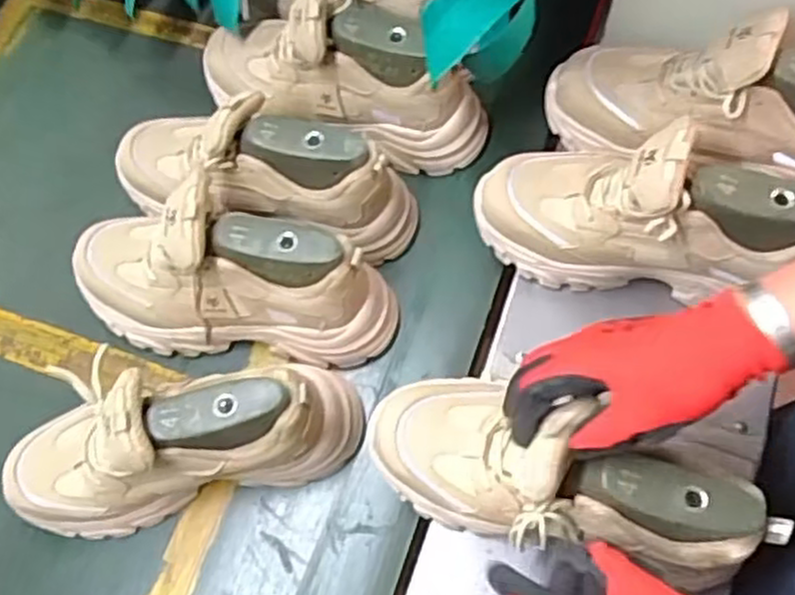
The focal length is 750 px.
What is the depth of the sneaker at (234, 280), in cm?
65.3
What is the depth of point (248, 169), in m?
0.64
